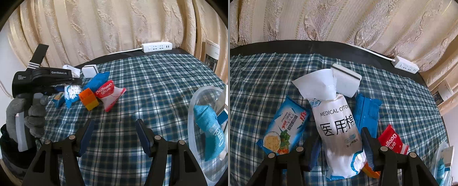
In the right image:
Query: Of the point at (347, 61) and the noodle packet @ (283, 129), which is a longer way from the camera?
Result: the point at (347, 61)
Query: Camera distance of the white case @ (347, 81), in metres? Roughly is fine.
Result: 0.18 m
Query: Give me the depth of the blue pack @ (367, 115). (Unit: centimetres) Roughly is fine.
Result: 17 cm
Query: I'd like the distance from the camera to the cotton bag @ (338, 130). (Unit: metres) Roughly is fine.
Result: 0.10 m
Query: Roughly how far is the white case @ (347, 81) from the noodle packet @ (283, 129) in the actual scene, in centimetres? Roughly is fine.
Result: 13 cm
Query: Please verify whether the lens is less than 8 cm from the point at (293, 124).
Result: no
